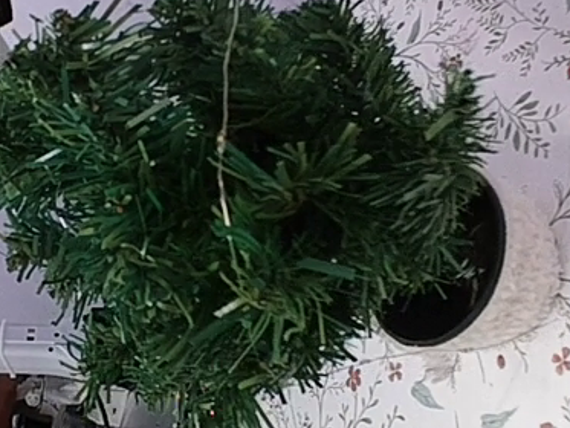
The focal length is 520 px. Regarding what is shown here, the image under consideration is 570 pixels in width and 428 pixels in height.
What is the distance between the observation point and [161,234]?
138 millimetres

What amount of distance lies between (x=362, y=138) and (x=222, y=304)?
0.201ft

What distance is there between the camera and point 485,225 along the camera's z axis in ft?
0.77

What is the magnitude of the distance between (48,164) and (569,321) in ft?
0.83

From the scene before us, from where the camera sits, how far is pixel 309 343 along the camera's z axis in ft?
0.48

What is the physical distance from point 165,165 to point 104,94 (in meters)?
0.03

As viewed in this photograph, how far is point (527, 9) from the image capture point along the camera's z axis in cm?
31.2

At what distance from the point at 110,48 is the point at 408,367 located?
288 millimetres

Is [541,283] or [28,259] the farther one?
[541,283]

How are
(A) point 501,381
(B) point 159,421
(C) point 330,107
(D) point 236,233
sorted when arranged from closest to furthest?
(D) point 236,233 → (C) point 330,107 → (A) point 501,381 → (B) point 159,421

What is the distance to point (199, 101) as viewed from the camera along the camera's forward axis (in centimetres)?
13.9

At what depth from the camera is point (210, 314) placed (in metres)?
0.14

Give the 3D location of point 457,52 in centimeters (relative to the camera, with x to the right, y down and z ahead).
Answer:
(13.2, -12.1, 36.8)

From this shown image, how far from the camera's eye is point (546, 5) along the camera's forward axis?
0.979 ft

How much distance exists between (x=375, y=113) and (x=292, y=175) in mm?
36

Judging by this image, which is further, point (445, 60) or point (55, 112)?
point (445, 60)

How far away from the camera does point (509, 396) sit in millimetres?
265

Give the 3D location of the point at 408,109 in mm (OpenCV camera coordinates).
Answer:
(38, -31, 152)

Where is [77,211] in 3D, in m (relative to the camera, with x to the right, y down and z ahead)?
(-0.062, -0.001, 0.147)

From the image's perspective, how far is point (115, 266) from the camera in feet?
0.47

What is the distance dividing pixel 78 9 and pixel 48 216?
495mm

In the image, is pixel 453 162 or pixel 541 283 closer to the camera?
pixel 453 162

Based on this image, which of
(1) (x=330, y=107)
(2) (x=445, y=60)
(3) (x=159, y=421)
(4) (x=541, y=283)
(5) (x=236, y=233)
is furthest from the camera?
(3) (x=159, y=421)
